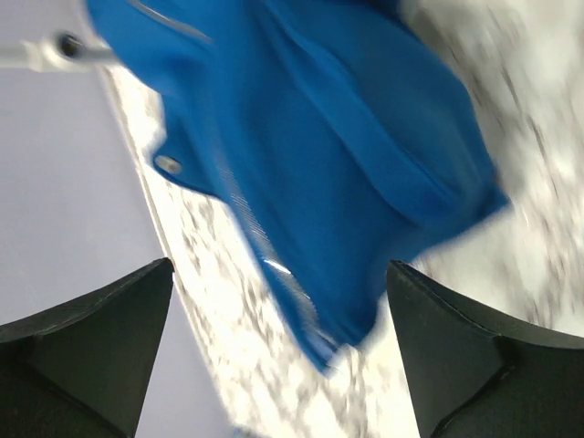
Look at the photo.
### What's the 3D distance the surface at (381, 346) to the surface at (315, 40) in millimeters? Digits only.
350

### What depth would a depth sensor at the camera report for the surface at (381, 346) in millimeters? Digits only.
422

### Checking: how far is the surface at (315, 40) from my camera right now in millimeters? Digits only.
188

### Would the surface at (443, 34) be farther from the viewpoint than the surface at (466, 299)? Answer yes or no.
yes

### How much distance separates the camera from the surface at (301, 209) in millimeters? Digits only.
201

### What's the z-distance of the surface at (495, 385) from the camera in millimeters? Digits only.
70

